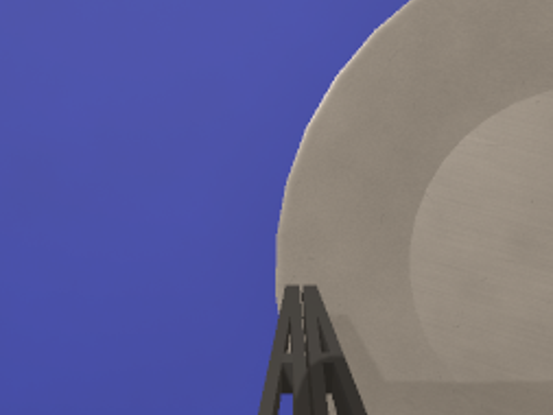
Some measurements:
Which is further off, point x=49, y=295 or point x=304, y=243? Point x=49, y=295 is farther.
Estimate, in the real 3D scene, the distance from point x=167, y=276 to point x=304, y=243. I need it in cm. Approximately 5.8 centimetres.
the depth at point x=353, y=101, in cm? The depth is 18.1 centimetres.
